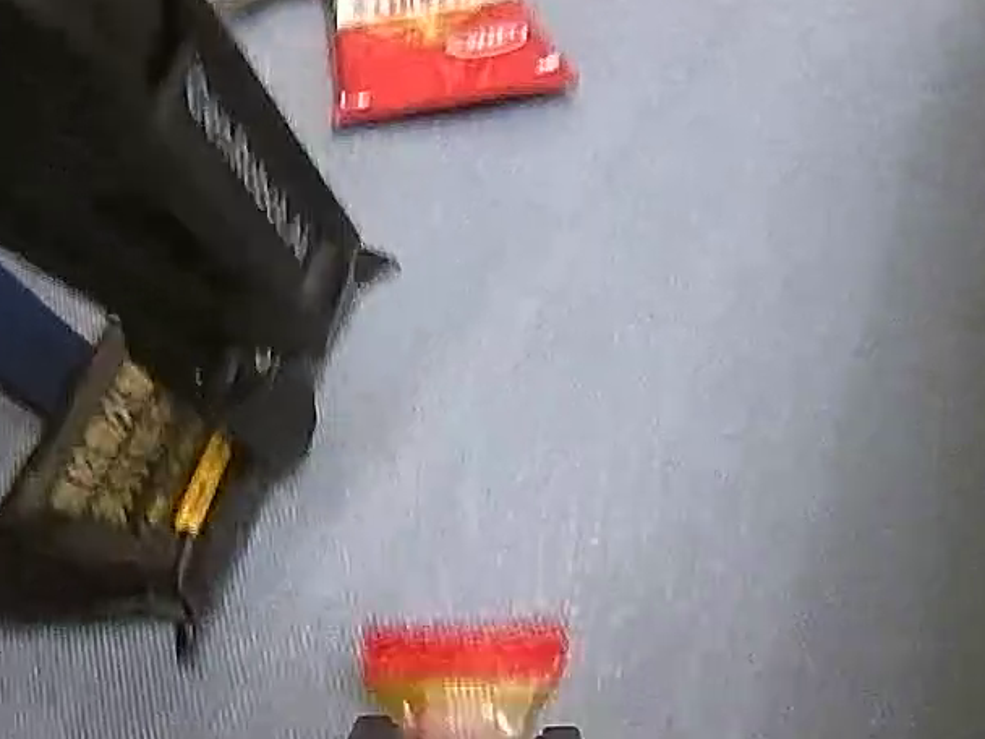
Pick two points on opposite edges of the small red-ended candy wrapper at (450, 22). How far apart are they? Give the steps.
Physical size ≈ 5.8 cm
Endpoints: (333, 41), (528, 10)
Size in the image = √((528 − 333)² + (41 − 10)²) = 197 px
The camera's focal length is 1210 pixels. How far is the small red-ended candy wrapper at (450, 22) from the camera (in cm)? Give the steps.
Depth = focal length × physical size ÷ size in the image = 1210 × 5.8 ÷ 197 = 35.6 cm
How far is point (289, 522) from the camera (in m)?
0.229
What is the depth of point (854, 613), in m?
0.206
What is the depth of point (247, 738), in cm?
19.8
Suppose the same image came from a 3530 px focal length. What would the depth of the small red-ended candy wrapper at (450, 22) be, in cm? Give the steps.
Depth = focal length × physical size ÷ size in the image = 3530 × 5.8 ÷ 197 = 103.9 cm
